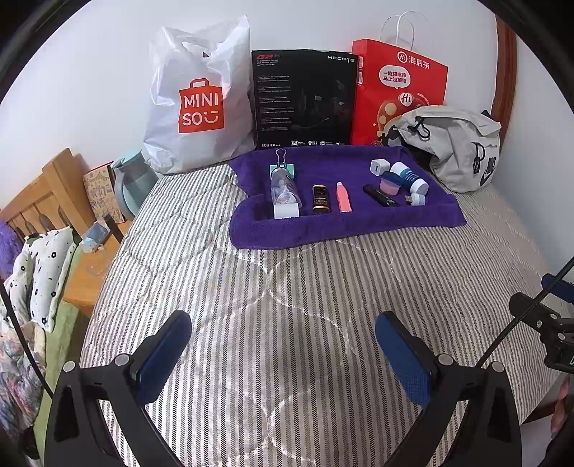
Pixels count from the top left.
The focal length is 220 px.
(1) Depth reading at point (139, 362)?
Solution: 2.4 inches
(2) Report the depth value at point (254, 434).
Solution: 5.4 inches
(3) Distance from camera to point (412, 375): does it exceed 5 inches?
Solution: no
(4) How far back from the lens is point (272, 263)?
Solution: 10.3 inches
